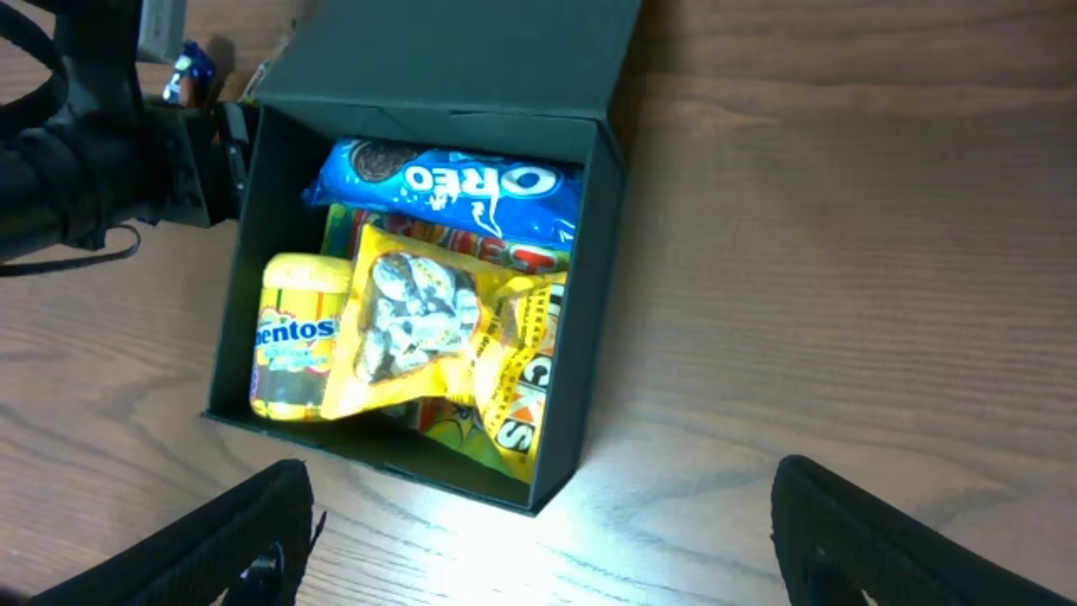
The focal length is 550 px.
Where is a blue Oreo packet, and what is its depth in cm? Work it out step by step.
Pixel: (507, 199)
Opposite edges: (438, 223), (451, 152)
Size in pixels = √((451 - 438)² + (223 - 152)²) = 72 px
Actual size ≈ 4.0 cm
Depth = focal length × actual size / size in pixels = 550 × 4.0 / 72 = 30.6 cm
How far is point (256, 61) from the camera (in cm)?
40.8
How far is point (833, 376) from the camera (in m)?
0.28
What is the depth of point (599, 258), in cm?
28.7
